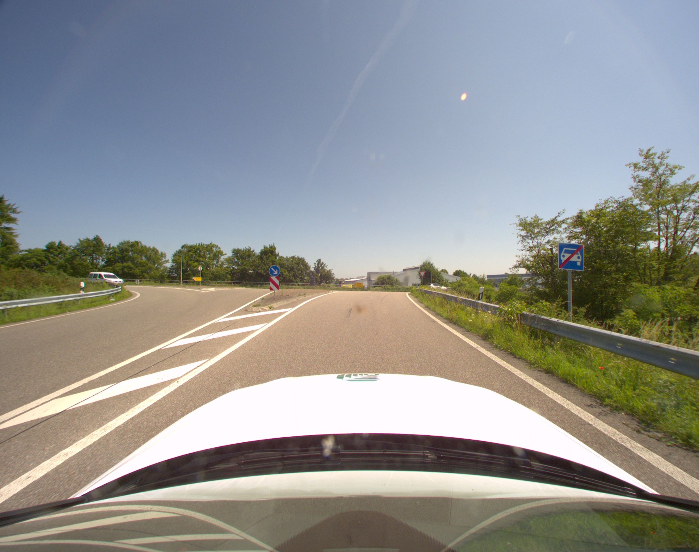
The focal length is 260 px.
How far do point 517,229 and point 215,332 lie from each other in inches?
586

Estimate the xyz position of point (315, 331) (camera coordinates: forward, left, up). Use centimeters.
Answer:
(707, 106, -153)

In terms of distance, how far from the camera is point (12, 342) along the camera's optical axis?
6.35 metres

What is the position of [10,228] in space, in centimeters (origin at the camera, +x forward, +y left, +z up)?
(2790, 3669, 478)

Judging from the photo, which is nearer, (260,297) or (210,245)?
(260,297)

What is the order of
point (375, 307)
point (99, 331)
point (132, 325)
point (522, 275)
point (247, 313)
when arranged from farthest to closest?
point (522, 275), point (375, 307), point (247, 313), point (132, 325), point (99, 331)

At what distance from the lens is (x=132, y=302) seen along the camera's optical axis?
15.7 metres

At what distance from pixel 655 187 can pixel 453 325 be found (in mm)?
9077

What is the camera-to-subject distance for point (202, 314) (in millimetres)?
10360

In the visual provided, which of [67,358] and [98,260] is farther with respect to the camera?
[98,260]

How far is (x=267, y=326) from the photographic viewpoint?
25.8ft

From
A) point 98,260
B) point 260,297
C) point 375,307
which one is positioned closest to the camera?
point 375,307

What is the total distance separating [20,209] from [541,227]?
50.1 meters

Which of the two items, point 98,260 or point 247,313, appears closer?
point 247,313

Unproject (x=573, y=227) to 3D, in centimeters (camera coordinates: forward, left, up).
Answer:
(1204, -1008, 216)

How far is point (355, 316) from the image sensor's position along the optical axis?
9.84m

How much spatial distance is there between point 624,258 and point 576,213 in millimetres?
2285

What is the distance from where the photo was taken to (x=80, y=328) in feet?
25.6

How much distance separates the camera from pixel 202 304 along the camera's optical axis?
44.5 ft

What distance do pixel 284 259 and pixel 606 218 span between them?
51727mm

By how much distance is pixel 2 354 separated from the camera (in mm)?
5376

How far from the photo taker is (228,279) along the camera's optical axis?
51692mm

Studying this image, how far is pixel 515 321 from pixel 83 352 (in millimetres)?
9596
